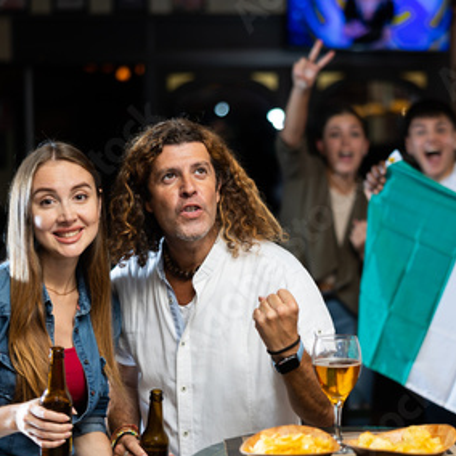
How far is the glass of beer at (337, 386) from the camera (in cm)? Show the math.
Edges: (337, 334), (337, 453)
Physical size: about 23.7 cm
Size in the image = 453 - 334 = 119 px
Focal length: about 930 px
Depth = focal length * physical size / size in the image = 930 * 23.7 / 119 = 185.2 cm
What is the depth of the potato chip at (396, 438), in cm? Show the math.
Edges: (355, 442), (442, 442)
Physical size: about 16.5 cm
Size in the image = 442 - 355 = 87 px
Depth = focal length * physical size / size in the image = 930 * 16.5 / 87 = 176.4 cm
